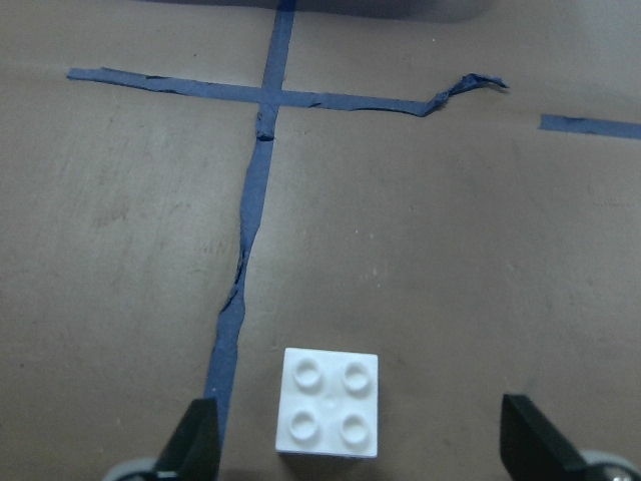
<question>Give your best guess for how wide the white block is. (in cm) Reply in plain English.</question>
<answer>About 3.1 cm, judging by the image.</answer>
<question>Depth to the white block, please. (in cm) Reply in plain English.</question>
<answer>The camera is 15.0 cm from the white block.</answer>
